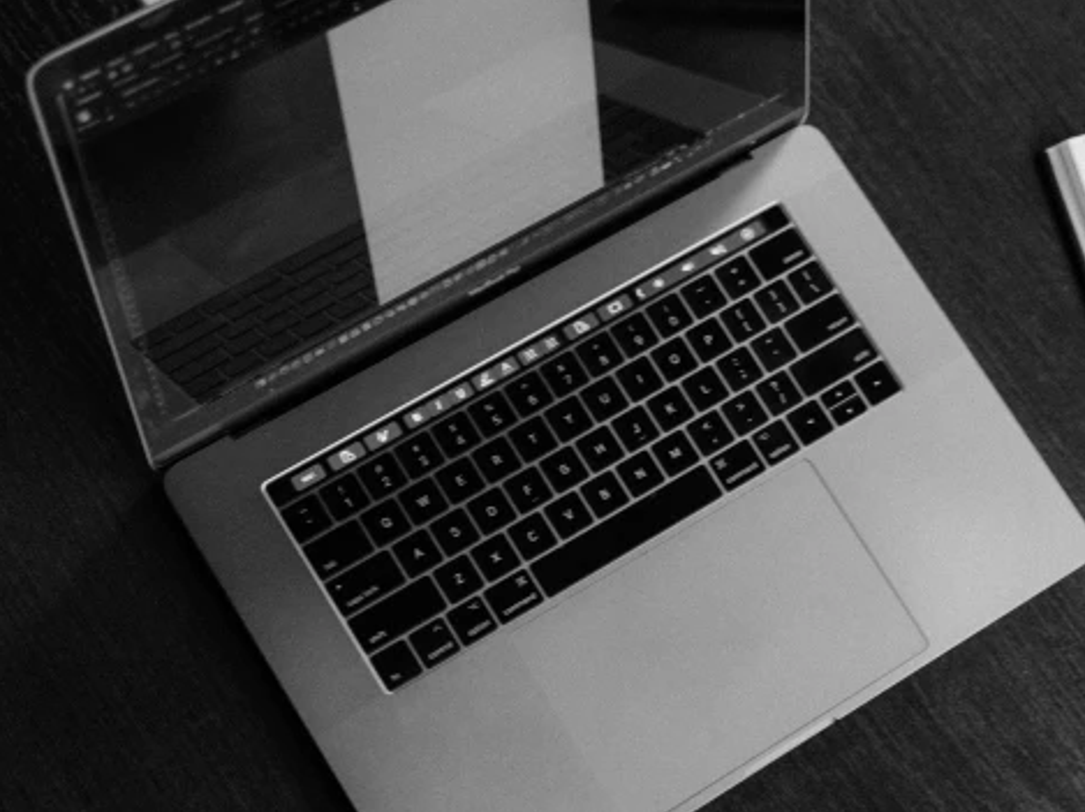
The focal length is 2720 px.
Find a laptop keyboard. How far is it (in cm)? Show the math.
Position in the image: (577, 447)
Endpoints: (322, 586), (840, 299)
Size in pixels = √((840 − 322)² + (586 − 299)²) = 592 px
Physical size ≈ 27.0 cm
Distance from the camera = focal length × physical size / size in pixels = 2720 × 27.0 / 592 = 124.1 cm
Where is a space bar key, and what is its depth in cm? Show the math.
Position in the image: (625, 530)
Endpoints: (537, 581), (713, 480)
Size in pixels = √((713 − 537)² + (581 − 480)²) = 203 px
Physical size ≈ 9.2 cm
Distance from the camera = focal length × physical size / size in pixels = 2720 × 9.2 / 203 = 123.3 cm
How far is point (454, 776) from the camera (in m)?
1.203
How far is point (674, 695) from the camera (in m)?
1.224
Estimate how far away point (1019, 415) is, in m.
1.288
